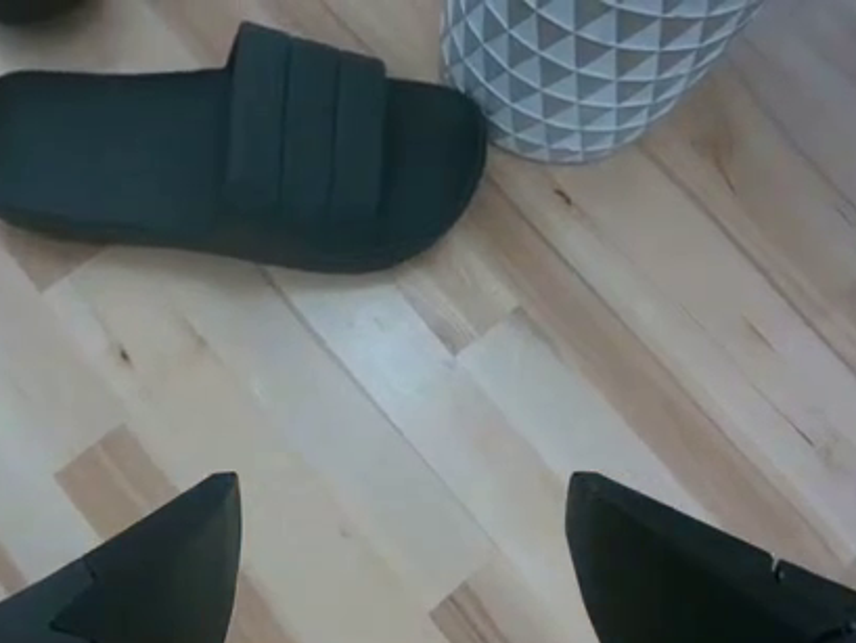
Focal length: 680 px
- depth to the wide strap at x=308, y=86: 29 cm
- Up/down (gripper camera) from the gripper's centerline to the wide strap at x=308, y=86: Up
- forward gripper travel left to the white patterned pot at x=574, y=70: 21 cm
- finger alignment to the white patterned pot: Right: 9 cm / up: 8 cm
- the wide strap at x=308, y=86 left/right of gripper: Left
